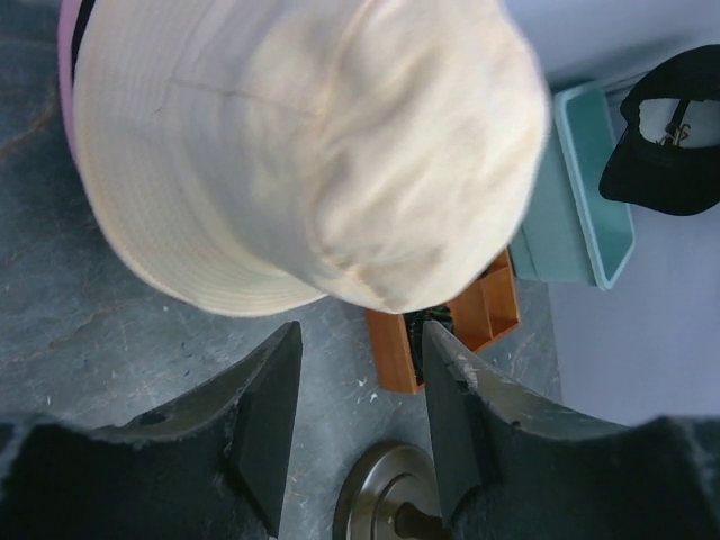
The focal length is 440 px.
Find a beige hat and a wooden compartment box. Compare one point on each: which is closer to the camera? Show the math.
Beige hat: at (284, 154), depth ~ 16.5 cm
Wooden compartment box: at (486, 314), depth ~ 57.6 cm
Compare the depths: 16.5 < 57.6
Answer: beige hat
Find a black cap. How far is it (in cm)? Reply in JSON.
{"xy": [666, 177], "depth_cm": 61.0}
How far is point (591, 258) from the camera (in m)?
0.609
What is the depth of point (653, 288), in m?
0.753
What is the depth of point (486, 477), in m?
0.070
